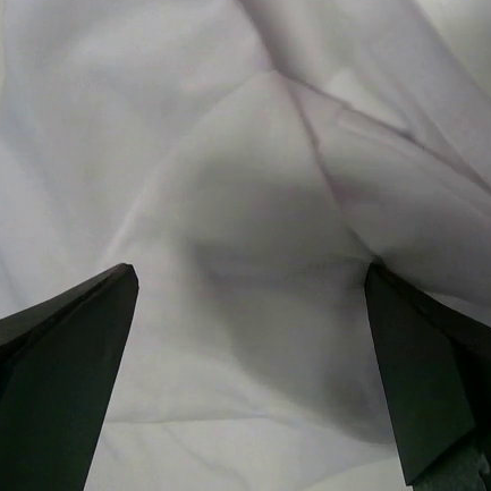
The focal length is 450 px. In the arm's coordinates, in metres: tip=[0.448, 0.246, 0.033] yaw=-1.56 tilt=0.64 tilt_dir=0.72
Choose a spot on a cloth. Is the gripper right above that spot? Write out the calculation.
Cloth: pixel (245, 123)
Where the gripper would land: (269, 258)
Gap right in the picture ≈ -0.008 m
Gap up in the picture ≈ 0.048 m
Picture right, in the arm's axes = (cos(yaw), sin(yaw)) = (cos(-1.56), sin(-1.56)) = (0.011, -1.000)
Picture up, in the arm's axes = (-sin(yaw), cos(yaw)) = (1.000, 0.011)
Move = gap right × picture right + gap up × picture up = -0.008 × (0.011, -1.000) + 0.048 × (1.000, 0.011) = (0.048, 0.009) m
Target = tip + move = (0.448, 0.246) + (0.048, 0.009) = (0.496, 0.255) m
Distance to move = √(0.048² + 0.009²) = 0.049 m
Lined up (within 0.02 m)? 0.049 ≥ 0.02, so no
